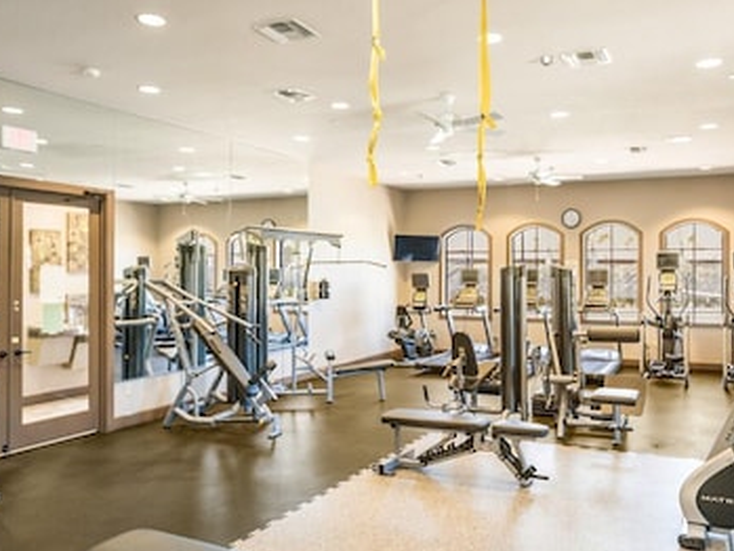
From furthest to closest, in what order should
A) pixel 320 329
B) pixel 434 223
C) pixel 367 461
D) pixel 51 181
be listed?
pixel 434 223 > pixel 320 329 > pixel 51 181 > pixel 367 461

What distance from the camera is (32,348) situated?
240 inches

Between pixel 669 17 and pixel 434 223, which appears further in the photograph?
pixel 434 223

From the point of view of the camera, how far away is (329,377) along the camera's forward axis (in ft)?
24.0

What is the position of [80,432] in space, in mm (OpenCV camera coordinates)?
(-2549, 1424, 5986)

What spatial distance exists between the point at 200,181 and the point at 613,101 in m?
4.66

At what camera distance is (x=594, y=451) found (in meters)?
4.94

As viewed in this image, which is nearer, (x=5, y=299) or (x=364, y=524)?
(x=364, y=524)

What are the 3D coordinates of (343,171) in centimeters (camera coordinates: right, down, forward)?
(-30, -159, 959)

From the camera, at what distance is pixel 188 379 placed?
20.6 feet

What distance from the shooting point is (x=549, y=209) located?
10.4 meters

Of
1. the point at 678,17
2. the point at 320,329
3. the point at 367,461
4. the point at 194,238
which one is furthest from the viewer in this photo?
the point at 320,329

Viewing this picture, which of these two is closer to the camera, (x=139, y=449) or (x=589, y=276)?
(x=139, y=449)

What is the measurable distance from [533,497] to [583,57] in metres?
3.11

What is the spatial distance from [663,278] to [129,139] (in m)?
7.24

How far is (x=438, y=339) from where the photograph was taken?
1122 centimetres

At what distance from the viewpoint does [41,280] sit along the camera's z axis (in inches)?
236

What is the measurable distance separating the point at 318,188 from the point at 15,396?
471cm

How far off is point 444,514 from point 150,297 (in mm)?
4712

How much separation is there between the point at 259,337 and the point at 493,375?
2555 millimetres

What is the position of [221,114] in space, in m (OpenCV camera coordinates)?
(-1.40, -1.59, 6.37)

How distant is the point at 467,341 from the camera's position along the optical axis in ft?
18.5

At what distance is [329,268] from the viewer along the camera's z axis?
30.6ft
